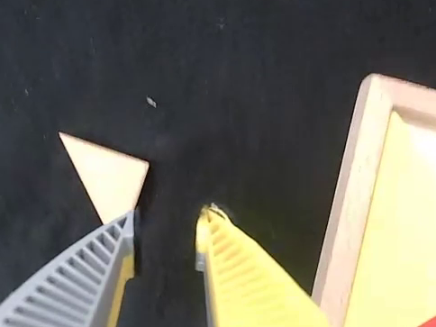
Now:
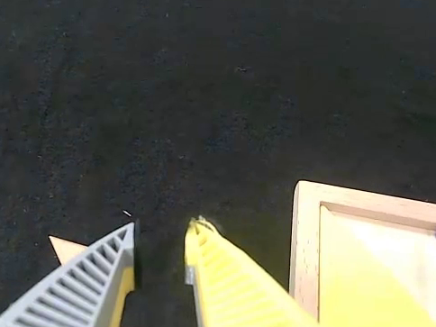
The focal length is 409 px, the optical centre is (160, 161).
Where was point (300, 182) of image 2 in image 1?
[371, 76]
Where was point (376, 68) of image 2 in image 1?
out of view
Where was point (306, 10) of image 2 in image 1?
out of view
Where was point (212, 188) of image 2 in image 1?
[258, 78]
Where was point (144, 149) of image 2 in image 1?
[175, 17]
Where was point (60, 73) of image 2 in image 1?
out of view
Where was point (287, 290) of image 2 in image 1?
[332, 208]
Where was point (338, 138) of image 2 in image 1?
[431, 16]
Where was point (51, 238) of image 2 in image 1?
[61, 134]
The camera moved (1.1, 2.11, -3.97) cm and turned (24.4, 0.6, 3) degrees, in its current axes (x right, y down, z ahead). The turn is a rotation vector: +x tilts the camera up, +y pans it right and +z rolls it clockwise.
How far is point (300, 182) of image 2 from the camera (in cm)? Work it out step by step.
In image 1: (371, 76)
Lens distortion: small
With the camera's turn undone = (371, 76) rotated by (-24.4, -0.6, -3) degrees = (365, 242)
Disparity in x = 365 − 300 = 65 px
Pixels from centre = 365 − 160 = 205 px
Depth = (focal length × move right − pixels from centre × move ahead) / disparity = (409 × 1.1 − 205 × (-3.97)) / 65 = (449.9 − (-813.85)) / 65 = 1263.75 / 65 = 19.4 cm
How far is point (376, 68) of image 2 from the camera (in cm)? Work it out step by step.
In image 1: out of view, so can't triangulate
Depth by eye ≈ 23.0 cm
